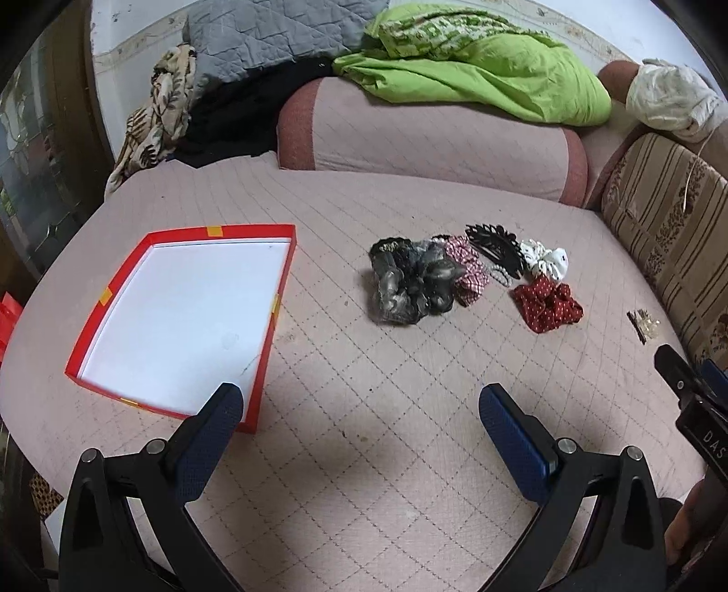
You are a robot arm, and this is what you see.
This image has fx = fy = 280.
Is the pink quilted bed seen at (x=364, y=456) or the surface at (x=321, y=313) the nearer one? the pink quilted bed seen at (x=364, y=456)
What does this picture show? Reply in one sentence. A two-fingered gripper is held over a pinkish quilted surface with a red-edged white tray or board, a cluster of hair accessories, and cushions and fabrics around the back.
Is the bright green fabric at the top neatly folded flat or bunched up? Bunched up
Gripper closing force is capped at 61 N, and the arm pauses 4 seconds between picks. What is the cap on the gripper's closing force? 61 N
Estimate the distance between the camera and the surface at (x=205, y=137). approximately 55.5 cm
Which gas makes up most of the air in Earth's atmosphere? Nitrogen
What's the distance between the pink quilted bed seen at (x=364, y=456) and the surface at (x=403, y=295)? approximately 16.0 cm
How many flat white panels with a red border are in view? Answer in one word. One
